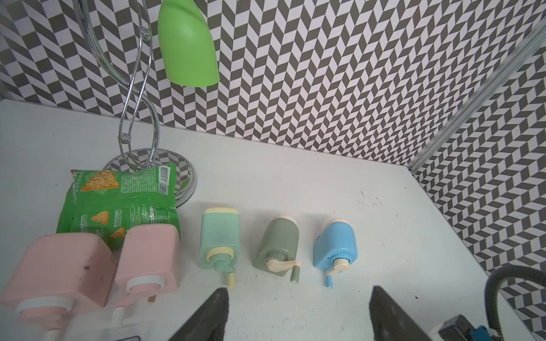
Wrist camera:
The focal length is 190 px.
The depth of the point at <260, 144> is 564 mm.
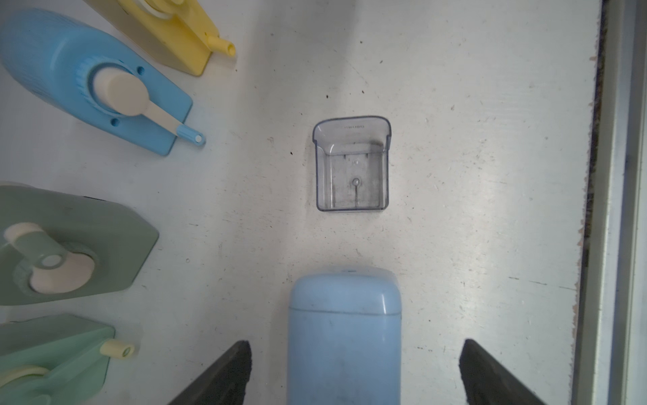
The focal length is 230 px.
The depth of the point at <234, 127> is 223 mm.
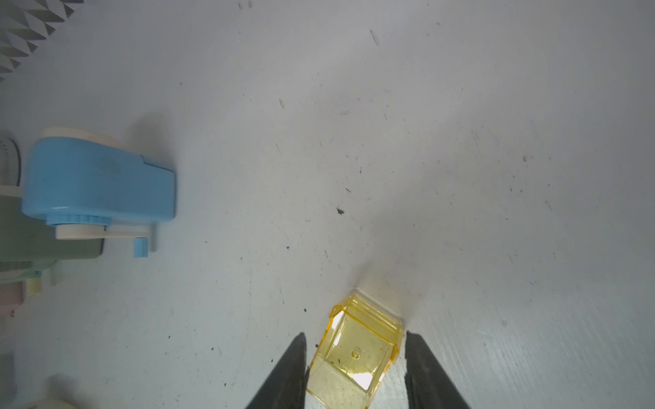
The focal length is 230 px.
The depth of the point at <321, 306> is 180 mm.
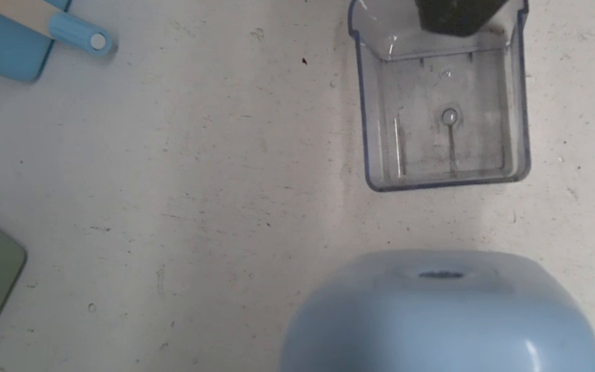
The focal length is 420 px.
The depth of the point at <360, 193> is 159 mm.
